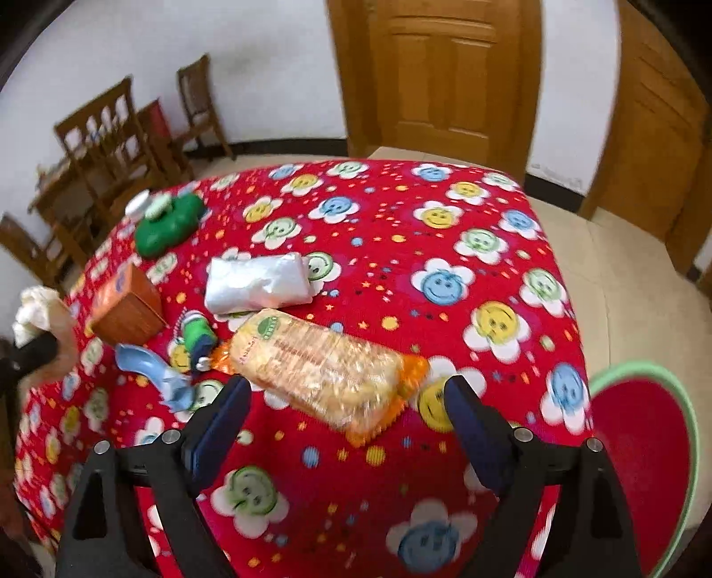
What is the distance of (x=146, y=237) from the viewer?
22.4 cm

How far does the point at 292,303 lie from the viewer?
157 mm

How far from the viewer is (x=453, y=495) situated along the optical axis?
94mm

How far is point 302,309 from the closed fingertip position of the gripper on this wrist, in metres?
0.059

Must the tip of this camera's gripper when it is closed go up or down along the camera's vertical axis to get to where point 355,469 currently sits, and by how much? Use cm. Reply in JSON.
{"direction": "down", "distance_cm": 3.9}

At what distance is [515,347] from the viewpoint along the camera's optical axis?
131mm

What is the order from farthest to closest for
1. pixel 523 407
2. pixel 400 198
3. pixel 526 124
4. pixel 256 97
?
pixel 256 97, pixel 526 124, pixel 400 198, pixel 523 407

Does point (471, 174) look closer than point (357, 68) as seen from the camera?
Yes

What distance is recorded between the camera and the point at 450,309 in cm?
15.3

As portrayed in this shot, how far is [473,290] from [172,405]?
0.193 meters

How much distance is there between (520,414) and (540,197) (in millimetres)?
1439

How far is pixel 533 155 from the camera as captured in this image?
3.074 feet

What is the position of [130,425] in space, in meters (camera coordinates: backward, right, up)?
(-0.128, -0.148, -0.082)

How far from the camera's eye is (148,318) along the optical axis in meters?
0.160

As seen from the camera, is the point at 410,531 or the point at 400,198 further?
the point at 400,198

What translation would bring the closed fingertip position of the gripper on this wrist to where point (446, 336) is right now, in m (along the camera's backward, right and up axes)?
(-0.014, 0.051, 0.019)

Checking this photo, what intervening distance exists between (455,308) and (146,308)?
20.5cm

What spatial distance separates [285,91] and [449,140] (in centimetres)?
99.2

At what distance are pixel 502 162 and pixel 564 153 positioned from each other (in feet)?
1.350

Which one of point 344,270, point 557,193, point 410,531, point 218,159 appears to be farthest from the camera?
point 218,159

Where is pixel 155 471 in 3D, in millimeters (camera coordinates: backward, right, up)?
(-51, -53, -46)

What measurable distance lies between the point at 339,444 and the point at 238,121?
209.3cm

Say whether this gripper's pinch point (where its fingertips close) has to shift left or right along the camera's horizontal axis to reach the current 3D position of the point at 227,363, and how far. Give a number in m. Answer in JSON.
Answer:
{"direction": "left", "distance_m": 0.067}

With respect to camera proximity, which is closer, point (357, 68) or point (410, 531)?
point (410, 531)

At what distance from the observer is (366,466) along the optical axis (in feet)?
0.358

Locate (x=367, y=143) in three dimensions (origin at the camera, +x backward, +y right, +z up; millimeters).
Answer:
(-1439, 106, 952)

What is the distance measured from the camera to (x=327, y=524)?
94 mm
